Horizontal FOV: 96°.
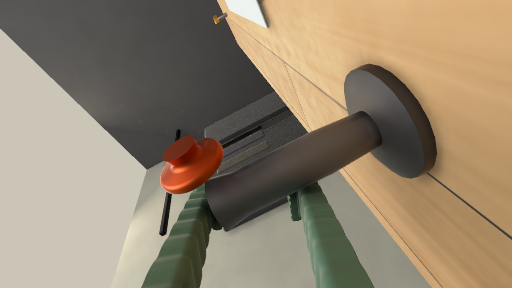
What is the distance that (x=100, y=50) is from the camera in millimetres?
2093

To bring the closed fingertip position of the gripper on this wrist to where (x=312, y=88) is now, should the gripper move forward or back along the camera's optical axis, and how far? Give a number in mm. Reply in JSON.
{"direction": "forward", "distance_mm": 102}

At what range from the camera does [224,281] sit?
1.36 metres

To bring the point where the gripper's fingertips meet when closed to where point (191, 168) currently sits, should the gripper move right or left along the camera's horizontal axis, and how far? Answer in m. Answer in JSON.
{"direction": "left", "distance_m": 0.040}

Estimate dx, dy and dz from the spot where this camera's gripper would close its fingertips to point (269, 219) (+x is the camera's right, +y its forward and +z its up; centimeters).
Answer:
(9.0, 131.1, -45.2)

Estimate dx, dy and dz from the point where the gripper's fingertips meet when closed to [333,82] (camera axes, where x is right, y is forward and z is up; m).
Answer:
(0.081, 0.012, 0.112)

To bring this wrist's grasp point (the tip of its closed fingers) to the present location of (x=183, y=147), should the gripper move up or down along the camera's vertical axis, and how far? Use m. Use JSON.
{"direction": "up", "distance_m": 0.046}

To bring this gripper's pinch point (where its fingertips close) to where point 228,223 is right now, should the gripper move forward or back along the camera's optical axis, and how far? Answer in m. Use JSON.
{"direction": "back", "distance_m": 0.059}

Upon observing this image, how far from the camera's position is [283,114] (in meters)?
2.43

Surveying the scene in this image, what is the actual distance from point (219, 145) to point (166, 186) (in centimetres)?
4.2

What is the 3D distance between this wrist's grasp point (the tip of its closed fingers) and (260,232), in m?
1.37

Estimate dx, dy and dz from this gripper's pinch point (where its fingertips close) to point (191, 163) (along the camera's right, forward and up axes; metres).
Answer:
(-0.040, -0.081, 0.036)

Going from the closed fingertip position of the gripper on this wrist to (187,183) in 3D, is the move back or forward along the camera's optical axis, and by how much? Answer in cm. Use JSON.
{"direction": "back", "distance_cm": 8.9}

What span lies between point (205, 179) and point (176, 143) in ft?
0.12

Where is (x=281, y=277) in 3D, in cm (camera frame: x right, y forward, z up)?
(13.6, 123.6, -71.1)

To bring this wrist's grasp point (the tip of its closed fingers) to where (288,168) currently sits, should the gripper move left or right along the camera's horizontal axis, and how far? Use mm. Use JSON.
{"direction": "right", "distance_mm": 24}

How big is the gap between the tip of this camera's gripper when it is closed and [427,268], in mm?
202

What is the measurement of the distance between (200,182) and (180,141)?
3.5 centimetres

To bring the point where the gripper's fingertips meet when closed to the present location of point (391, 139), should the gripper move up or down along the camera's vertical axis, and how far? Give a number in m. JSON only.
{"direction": "up", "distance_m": 0.052}

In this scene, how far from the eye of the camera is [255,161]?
0.18 metres
